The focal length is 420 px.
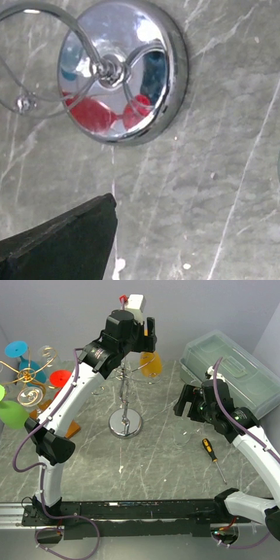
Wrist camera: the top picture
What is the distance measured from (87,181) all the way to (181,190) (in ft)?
0.376

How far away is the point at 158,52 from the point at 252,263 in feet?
0.706

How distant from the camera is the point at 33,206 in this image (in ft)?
1.731

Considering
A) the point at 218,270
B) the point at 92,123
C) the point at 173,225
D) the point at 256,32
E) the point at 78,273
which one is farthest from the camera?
the point at 92,123

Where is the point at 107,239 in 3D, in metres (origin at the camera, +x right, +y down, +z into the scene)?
(-0.010, 0.034, 0.148)

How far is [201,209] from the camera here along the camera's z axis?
15.86 inches

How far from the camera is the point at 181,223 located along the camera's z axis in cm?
41.6

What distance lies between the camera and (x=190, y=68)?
0.408 metres

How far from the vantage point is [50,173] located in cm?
51.2

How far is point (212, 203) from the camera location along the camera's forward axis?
0.396 m

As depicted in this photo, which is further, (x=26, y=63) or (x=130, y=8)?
(x=26, y=63)

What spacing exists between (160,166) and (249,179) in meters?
0.094

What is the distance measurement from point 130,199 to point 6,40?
0.246 m

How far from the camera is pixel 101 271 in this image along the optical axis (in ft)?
0.473

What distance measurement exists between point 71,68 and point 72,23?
8.8 centimetres

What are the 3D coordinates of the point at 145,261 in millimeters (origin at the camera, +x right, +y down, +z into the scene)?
(7, 125, 442)

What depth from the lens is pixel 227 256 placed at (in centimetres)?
38.8

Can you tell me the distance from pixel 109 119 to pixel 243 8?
0.168 meters

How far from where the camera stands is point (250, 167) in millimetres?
374

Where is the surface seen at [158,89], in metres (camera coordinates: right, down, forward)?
(0.018, -0.048, 0.405)

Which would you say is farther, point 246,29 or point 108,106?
point 108,106

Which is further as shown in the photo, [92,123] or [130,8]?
[92,123]

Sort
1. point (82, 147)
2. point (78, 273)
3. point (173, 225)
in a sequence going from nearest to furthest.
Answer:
point (78, 273) → point (173, 225) → point (82, 147)
